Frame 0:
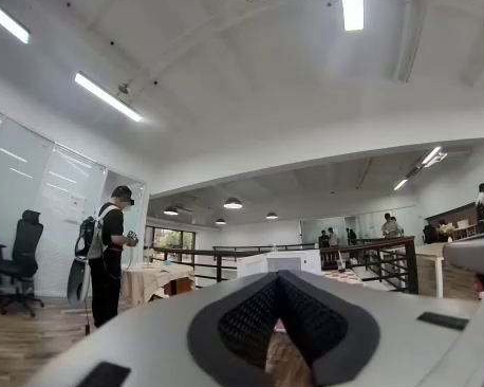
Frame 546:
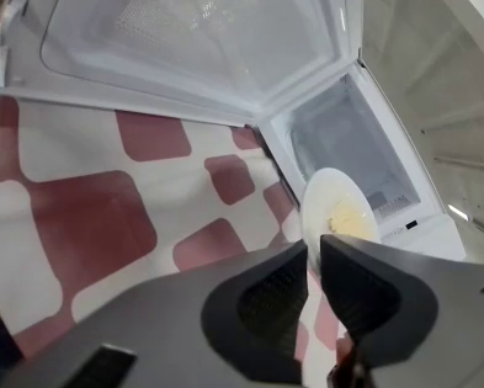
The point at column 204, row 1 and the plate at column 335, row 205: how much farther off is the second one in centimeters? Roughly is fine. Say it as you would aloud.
Five centimetres
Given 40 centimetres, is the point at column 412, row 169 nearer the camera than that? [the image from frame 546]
Yes
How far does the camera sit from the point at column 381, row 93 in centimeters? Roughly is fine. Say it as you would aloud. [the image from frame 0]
One hundred fifty-four centimetres
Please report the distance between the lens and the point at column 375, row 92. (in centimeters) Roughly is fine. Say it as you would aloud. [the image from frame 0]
One hundred fifty-eight centimetres
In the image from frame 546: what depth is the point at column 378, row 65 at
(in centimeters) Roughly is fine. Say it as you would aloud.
Two hundred sixty-six centimetres
